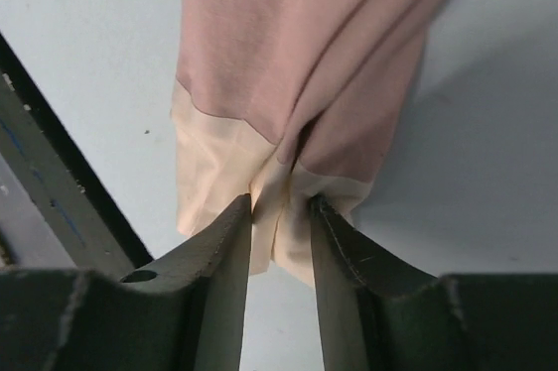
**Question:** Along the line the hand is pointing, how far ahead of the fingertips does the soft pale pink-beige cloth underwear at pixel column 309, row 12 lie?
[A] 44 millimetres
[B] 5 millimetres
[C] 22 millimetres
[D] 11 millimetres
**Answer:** [C]

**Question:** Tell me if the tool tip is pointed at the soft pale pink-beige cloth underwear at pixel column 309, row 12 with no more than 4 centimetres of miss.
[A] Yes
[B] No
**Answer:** [B]

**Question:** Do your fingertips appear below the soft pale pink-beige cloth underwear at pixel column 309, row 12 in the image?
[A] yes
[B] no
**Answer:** [A]

